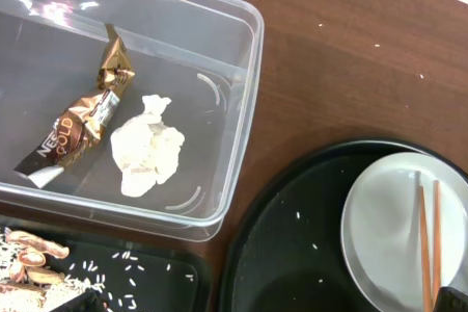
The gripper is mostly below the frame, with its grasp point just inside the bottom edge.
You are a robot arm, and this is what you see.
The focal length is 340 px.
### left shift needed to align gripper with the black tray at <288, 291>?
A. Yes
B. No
B. No

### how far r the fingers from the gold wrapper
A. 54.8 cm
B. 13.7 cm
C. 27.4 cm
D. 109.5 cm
C. 27.4 cm

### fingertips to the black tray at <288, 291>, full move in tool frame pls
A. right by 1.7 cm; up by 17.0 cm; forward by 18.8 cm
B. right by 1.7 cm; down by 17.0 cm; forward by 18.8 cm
B. right by 1.7 cm; down by 17.0 cm; forward by 18.8 cm

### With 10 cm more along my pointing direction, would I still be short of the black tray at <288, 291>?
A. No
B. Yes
B. Yes

